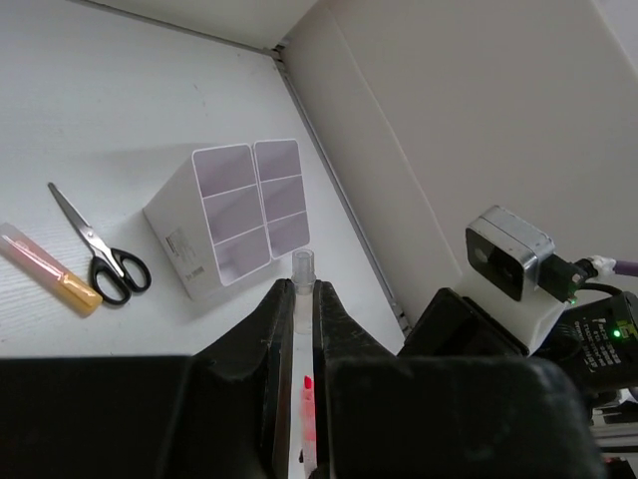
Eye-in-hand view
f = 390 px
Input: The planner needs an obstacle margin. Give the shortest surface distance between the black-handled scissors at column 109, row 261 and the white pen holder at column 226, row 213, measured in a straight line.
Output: 4.0 centimetres.
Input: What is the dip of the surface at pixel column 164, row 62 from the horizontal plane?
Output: 0 deg.
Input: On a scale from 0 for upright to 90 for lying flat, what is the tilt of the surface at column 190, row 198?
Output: 1 deg.
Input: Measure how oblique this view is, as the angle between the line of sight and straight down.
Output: 53 deg.
